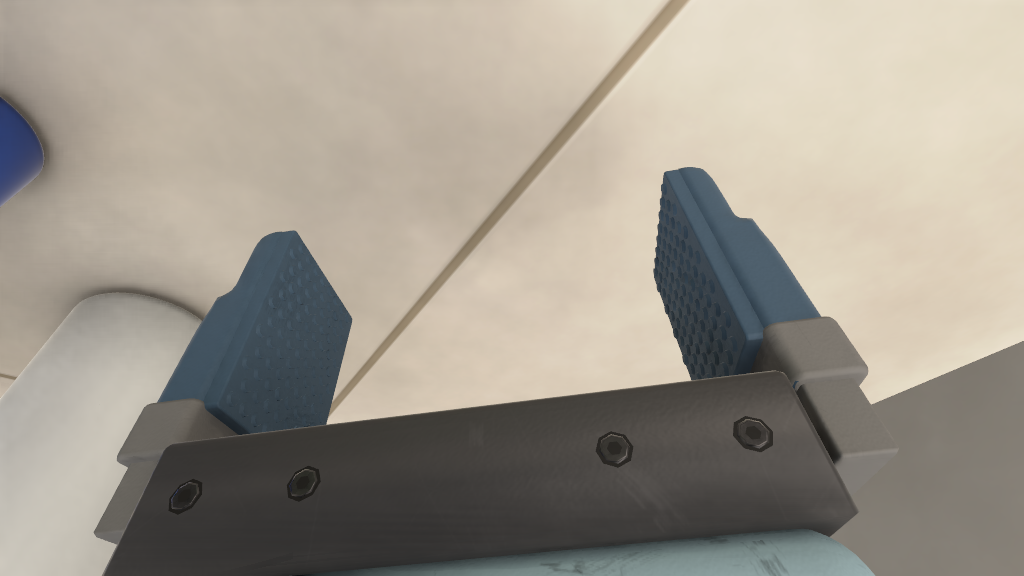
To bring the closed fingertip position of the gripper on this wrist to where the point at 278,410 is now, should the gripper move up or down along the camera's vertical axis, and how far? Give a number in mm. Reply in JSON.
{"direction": "down", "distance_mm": 37}

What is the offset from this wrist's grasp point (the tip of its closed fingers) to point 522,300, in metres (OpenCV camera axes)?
(0.012, 0.015, 0.088)

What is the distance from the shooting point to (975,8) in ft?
0.442

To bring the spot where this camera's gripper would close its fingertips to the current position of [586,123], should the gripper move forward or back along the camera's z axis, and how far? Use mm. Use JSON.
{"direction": "forward", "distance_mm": 25}

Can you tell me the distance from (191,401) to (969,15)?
0.225 meters

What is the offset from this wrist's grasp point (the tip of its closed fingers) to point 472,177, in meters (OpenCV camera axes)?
(-0.008, -0.031, 0.038)

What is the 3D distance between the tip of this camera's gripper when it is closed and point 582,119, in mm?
61

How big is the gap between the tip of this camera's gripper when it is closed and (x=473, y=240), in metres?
0.061

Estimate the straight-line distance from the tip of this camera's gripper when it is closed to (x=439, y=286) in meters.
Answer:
0.083

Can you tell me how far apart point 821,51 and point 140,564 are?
0.198 m

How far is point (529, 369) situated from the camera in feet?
0.858

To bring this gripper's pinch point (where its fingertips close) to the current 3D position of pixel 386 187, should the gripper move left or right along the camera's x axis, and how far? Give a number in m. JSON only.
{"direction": "left", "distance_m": 0.040}

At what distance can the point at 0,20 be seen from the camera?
0.127 m

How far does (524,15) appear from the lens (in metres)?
0.131

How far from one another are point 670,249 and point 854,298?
0.172 meters

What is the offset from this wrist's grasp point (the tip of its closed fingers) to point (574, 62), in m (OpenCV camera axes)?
(0.026, -0.060, 0.010)

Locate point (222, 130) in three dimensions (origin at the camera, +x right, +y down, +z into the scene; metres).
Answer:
(-0.096, -0.052, 0.152)

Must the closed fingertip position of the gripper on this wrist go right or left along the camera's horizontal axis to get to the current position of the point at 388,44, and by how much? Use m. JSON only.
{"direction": "left", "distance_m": 0.029}

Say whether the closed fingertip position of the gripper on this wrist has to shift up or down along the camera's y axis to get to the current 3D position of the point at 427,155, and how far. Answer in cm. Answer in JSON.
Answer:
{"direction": "up", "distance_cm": 3.7}

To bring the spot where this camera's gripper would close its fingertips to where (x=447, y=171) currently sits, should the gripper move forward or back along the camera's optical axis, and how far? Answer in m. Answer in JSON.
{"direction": "forward", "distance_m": 0.036}
